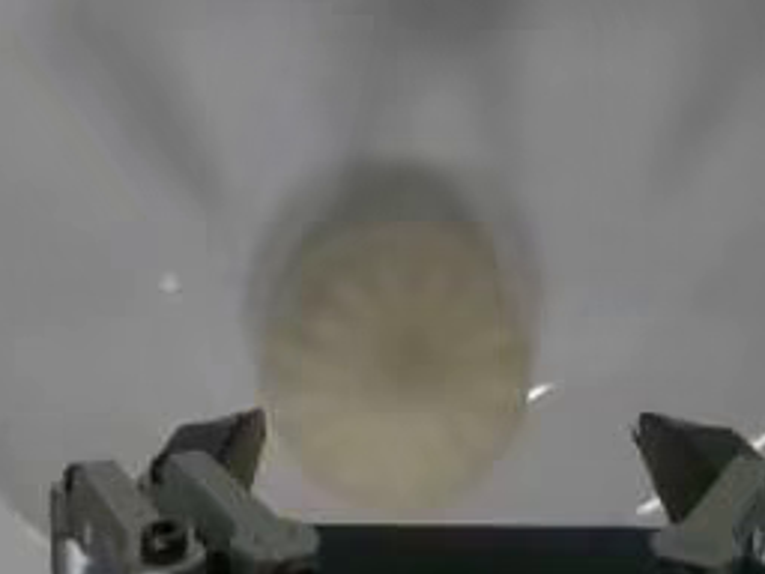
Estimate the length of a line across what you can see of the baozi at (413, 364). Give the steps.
True size ≈ 8.1 cm
Opposite edges: (264, 364), (527, 364)
Size in the image = 527 - 264 = 263 px
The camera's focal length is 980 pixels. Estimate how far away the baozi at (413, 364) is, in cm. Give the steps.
Distance from the camera = focal length · true size / size in the image = 980 · 8.1 / 263 = 30.2 cm
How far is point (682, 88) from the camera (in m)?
0.301
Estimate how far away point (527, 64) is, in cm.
29.5
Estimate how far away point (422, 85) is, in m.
0.292
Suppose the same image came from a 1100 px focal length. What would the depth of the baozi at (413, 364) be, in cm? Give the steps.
Distance from the camera = focal length · true size / size in the image = 1100 · 8.1 / 263 = 33.9 cm
